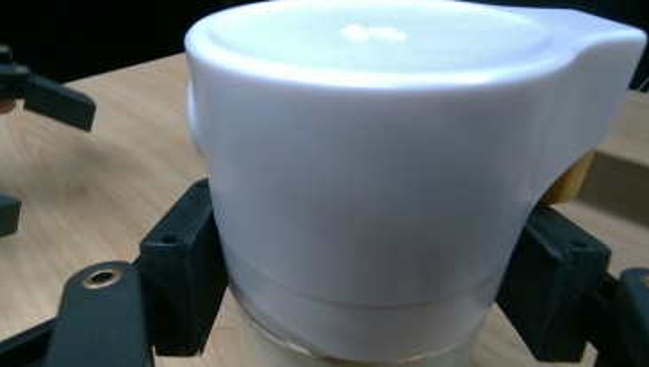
### Depth difference? the spot at <616, 200> vs. the spot at <154, 273>. Round it. Say it as you would aloud.
fourteen centimetres

### Distance of the spot at <173, 102> from the lens? Round it. Say it as you would aloud.
thirty-six centimetres

### Distance of the spot at <104, 252> from the lens? Round it. Say it as you would aloud.
twenty-one centimetres

### which is nearer, the spot at <628, 2> or the spot at <145, 100>
the spot at <145, 100>

### What distance is the spot at <73, 166> from the camera at? Round it. Say it as you would aloud.
twenty-seven centimetres

### need distance the spot at <154, 273> to the spot at <104, 252>
Round it. Say it as you would aloud.
seventeen centimetres

